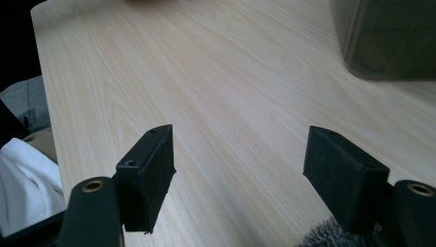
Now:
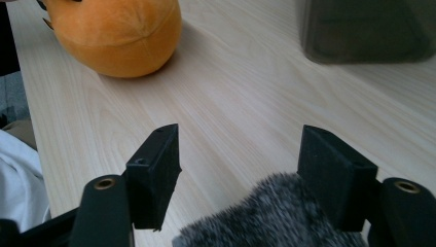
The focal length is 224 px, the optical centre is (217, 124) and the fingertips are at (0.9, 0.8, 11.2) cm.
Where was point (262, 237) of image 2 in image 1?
out of view
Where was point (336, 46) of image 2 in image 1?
[384, 60]
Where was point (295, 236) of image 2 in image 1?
out of view
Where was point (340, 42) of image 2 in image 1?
[389, 55]
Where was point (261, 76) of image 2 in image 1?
[299, 94]
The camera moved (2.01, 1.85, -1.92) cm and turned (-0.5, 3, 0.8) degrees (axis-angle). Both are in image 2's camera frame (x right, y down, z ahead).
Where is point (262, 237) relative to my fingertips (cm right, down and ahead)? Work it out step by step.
Match in image 1: out of view, so can't triangulate
Depth ≈ 12.6 cm
Right of the camera = (x − centre x) × depth / focal length = (262 − 217) × 12.6 / 224 = 2.5 cm
Down from the camera = (y − centre y) × depth / focal length = (237 − 124) × 12.6 / 224 = 6.4 cm
From the fingertips = (right, down, depth) − fingertips = (2.5, 6.4, 12.6) − (0.9, 0.8, 11.2) = (1.6, 5.6, 1.4) cm
If I closed now, would that point be between the fingertips? no
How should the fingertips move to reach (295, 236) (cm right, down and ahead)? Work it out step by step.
Match in image 1: out of view, so can't triangulate
Depth ≈ 11.8 cm
Right of the camera = (x − centre x) × depth / focal length = (295 − 217) × 11.8 / 224 = 4.1 cm
Down from the camera = (y − centre y) × depth / focal length = (236 − 124) × 11.8 / 224 = 5.9 cm
From the fingertips = (right, down, depth) − fingertips = (4.1, 5.9, 11.8) − (0.9, 0.8, 11.2) = (3.2, 5.1, 0.6) cm
If I closed now, would that point be between the fingertips? no
